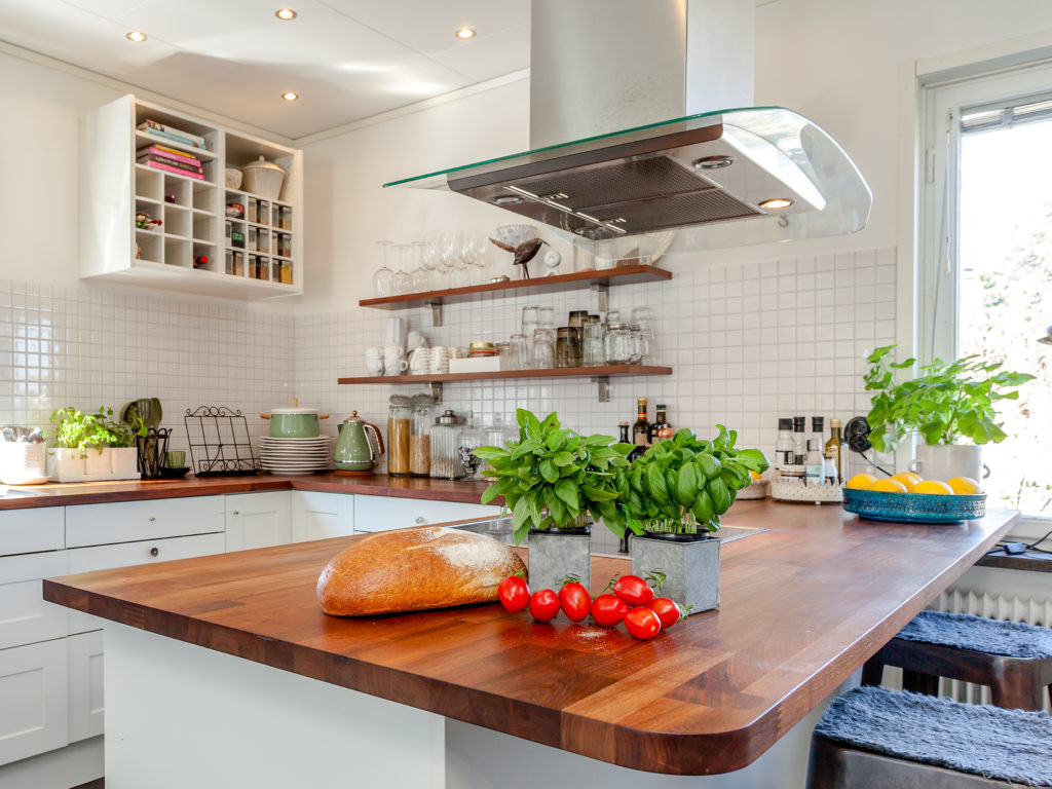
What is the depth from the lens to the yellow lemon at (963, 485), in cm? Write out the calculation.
Edges: (947, 484), (978, 484)
True size across the view ≈ 8.5 cm
Apparent size = 978 - 947 = 31 px
Focal length ≈ 800 px
Distance from the camera = focal length * true size / apparent size = 800 * 8.5 / 31 = 219.4 cm
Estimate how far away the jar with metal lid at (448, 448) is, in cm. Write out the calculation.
Edges: (446, 409), (446, 479)
True size across the view ≈ 31.0 cm
Apparent size = 479 - 409 = 70 px
Distance from the camera = focal length * true size / apparent size = 800 * 31.0 / 70 = 354.3 cm
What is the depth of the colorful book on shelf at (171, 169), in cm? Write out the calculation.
Edges: (146, 162), (204, 177)
True size across the view ≈ 25.6 cm
Apparent size = sqrt((204 - 146)^2 + (177 - 162)^2) = 60 px
Distance from the camera = focal length * true size / apparent size = 800 * 25.6 / 60 = 341.3 cm
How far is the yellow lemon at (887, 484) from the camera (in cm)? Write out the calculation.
Edges: (870, 488), (908, 490)
True size across the view ≈ 10.4 cm
Apparent size = sqrt((908 - 870)^2 + (490 - 488)^2) = 38 px
Distance from the camera = focal length * true size / apparent size = 800 * 10.4 / 38 = 218.9 cm
